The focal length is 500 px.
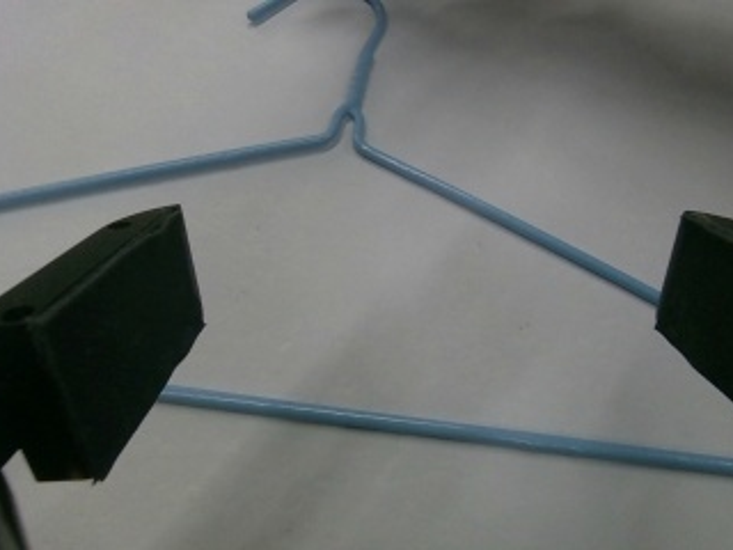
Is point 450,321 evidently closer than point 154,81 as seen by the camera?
Yes

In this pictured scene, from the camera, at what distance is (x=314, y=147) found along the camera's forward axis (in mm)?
190

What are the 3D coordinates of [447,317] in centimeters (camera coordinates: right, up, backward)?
(2.6, -1.4, -15.8)

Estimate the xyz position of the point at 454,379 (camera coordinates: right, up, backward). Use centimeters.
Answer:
(2.7, -3.1, -14.9)

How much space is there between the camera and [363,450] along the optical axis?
0.455 ft

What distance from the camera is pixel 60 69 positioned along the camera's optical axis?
205mm

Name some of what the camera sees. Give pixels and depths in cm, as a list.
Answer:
- long bar (466, 434): 14.0 cm

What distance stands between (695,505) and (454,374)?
0.249 feet

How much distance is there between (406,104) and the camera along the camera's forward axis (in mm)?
203

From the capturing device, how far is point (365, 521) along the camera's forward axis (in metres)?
0.13

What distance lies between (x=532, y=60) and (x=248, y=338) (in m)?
0.17

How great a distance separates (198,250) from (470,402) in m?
0.10

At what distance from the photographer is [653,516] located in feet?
0.43

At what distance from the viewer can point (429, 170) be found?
18.7cm

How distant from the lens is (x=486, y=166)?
0.19 m

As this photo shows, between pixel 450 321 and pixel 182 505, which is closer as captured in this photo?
pixel 182 505

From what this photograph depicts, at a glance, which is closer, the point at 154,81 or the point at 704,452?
the point at 704,452
